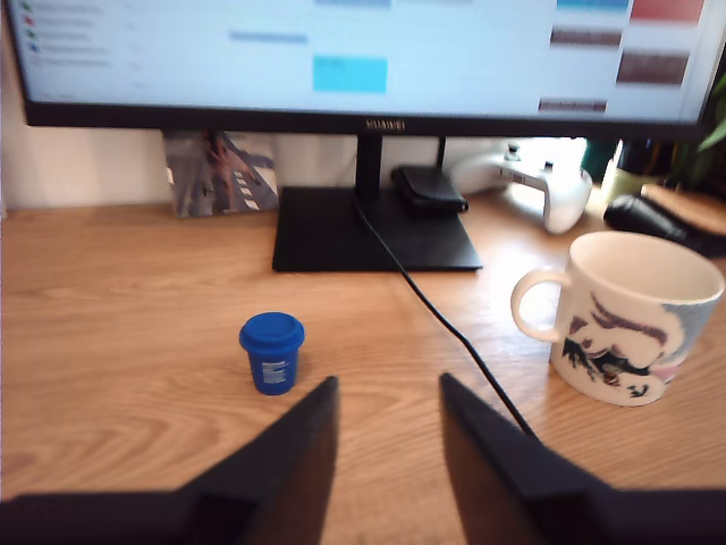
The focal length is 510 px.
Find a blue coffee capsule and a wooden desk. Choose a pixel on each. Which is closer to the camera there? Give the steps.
Blue coffee capsule: pixel (271, 353), depth ≈ 27.2 cm
Wooden desk: pixel (114, 342), depth ≈ 33.2 cm
Depths: 27.2 < 33.2
Closer to the camera: blue coffee capsule
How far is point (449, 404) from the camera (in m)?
0.114
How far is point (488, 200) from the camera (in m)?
0.591
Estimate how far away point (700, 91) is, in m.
0.430
